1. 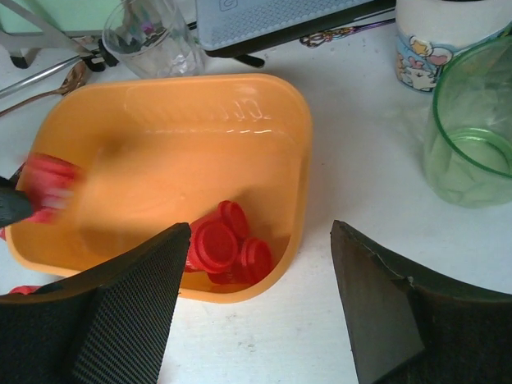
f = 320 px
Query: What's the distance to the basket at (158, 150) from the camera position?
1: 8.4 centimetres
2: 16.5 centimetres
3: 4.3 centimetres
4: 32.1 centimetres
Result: 4
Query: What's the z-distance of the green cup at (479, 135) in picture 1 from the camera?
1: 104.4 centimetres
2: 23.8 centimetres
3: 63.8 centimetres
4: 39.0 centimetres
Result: 2
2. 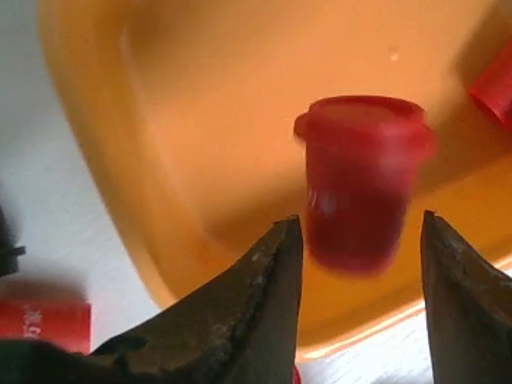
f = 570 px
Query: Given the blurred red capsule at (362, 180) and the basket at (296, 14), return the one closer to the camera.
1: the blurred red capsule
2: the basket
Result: 1
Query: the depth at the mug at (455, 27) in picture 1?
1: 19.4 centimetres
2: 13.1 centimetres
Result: 1
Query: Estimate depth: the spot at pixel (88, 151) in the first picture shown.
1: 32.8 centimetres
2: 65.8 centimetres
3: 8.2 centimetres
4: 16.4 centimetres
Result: 1
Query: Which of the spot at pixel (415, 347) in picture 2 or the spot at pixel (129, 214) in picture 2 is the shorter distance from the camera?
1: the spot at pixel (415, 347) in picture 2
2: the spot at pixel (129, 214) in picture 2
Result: 2
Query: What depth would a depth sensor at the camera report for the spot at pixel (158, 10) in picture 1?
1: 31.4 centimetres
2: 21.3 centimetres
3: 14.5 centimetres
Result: 1
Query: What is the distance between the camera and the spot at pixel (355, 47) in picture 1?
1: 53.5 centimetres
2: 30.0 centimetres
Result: 2
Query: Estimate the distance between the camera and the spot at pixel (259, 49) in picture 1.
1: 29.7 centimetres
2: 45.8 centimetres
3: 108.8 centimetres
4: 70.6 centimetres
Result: 1
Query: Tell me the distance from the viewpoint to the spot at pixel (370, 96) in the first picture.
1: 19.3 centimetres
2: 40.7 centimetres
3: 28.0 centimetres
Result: 3
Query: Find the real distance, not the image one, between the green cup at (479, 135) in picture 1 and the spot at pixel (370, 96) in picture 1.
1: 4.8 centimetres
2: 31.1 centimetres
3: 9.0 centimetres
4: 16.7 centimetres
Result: 3
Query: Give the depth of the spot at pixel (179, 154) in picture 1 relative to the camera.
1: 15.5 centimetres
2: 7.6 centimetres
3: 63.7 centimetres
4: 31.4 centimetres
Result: 4
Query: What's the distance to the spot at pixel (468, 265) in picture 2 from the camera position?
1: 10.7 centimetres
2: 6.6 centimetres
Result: 1
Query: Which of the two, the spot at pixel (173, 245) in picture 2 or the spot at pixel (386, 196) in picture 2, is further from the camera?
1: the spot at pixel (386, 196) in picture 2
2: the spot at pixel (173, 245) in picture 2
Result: 2
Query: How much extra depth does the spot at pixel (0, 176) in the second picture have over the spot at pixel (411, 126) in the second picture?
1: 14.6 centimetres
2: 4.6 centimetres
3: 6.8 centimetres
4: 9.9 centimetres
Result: 4
